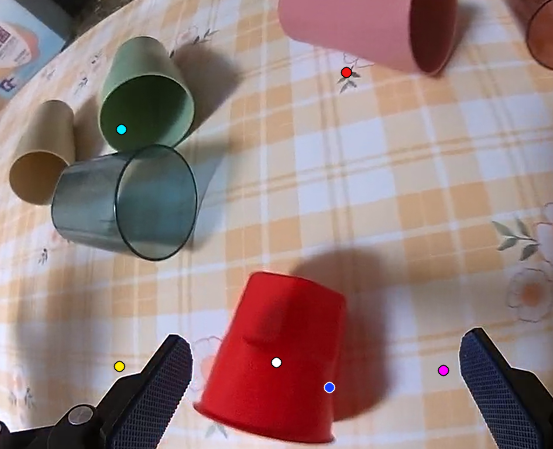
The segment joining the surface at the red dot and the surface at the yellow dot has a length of 26 centimeters.
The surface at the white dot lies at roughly 13 centimeters from the camera.
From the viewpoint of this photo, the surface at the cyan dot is 26 centimeters away.
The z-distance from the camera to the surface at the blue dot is 14 centimeters.
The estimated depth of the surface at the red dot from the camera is 23 centimeters.
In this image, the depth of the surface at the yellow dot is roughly 23 centimeters.
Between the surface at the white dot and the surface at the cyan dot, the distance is 22 centimeters.
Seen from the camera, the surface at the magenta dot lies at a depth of 15 centimeters.
